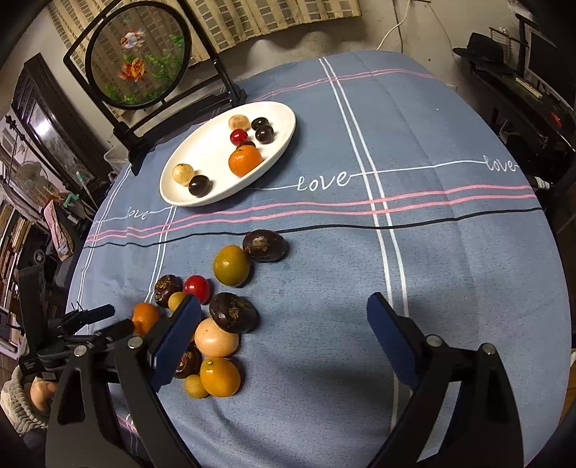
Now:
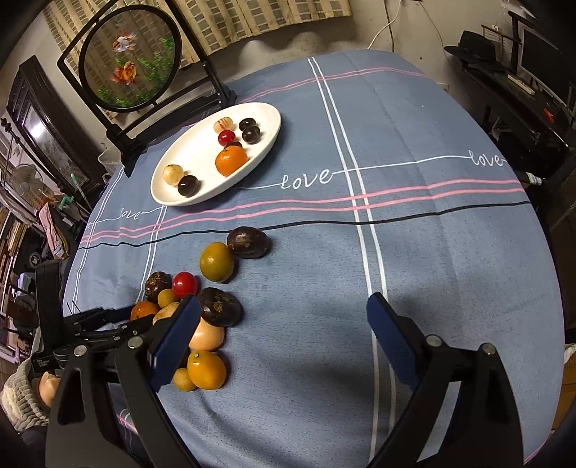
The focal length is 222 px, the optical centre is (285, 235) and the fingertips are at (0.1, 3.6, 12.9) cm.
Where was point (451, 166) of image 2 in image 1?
[466, 171]
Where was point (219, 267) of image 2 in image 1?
[234, 271]
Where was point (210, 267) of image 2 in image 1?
[225, 271]
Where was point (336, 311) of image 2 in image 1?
[356, 318]
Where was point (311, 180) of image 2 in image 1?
[329, 183]
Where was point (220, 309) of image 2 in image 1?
[235, 316]
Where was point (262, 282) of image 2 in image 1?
[278, 287]
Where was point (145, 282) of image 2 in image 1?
[154, 285]
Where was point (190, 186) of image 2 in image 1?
[202, 186]
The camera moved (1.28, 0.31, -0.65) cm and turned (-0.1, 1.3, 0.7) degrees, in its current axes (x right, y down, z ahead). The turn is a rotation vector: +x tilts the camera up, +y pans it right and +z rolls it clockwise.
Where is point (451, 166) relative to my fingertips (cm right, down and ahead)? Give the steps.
Match in image 1: (466, 171)
Lens distortion: too large to triangulate
Depth ≈ 19.5 cm
Right of the camera ≈ 19.3 cm
Down from the camera ≈ -7.9 cm
From the fingertips = (right, down, depth) - fingertips = (19.3, -7.9, 19.5) - (0.1, 3.6, 12.9) = (19.2, -11.5, 6.6) cm
Is that point where the fingertips would close? no
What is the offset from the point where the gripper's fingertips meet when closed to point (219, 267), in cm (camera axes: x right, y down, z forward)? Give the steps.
Match in image 1: (234, 271)
Lens distortion: too large to triangulate
Depth ≈ 21.7 cm
Right of the camera ≈ -6.7 cm
Down from the camera ≈ 3.3 cm
From the fingertips = (right, down, depth) - fingertips = (-6.7, 3.3, 21.7) - (0.1, 3.6, 12.9) = (-6.8, -0.3, 8.8) cm
Is that point where the fingertips would close? no
